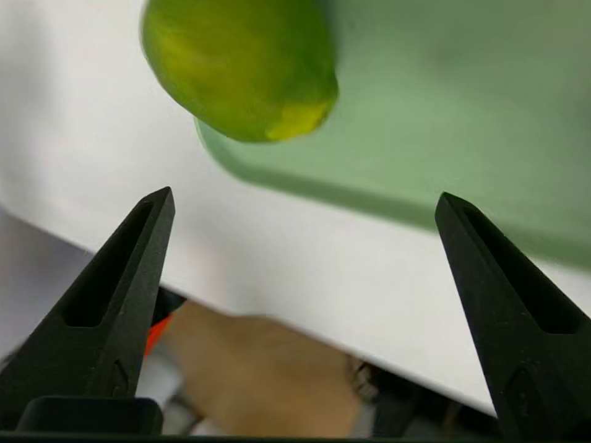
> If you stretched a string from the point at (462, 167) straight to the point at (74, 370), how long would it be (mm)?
169 millimeters
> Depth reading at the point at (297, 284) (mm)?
293 millimeters
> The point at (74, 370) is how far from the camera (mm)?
64 millimeters
